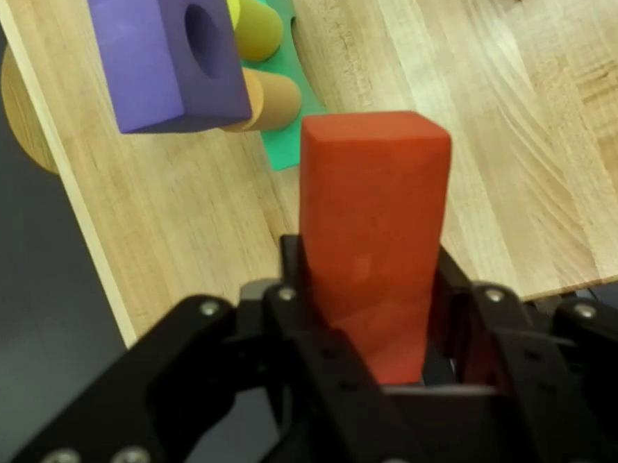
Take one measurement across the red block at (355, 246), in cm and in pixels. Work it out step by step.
Real size: about 3.8 cm
Edge pixels: (304, 246), (439, 248)
Apparent size = sqrt((439 - 304)^2 + (248 - 246)^2) = 135 px
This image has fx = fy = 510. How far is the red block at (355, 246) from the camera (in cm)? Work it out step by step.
Depth = focal length * real size / apparent size = 510 * 3.8 / 135 = 14.4 cm
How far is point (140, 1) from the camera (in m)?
0.220
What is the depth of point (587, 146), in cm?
36.6
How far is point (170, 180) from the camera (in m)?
0.495
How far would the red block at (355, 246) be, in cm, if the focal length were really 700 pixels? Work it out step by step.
Depth = focal length * real size / apparent size = 700 * 3.8 / 135 = 19.7 cm
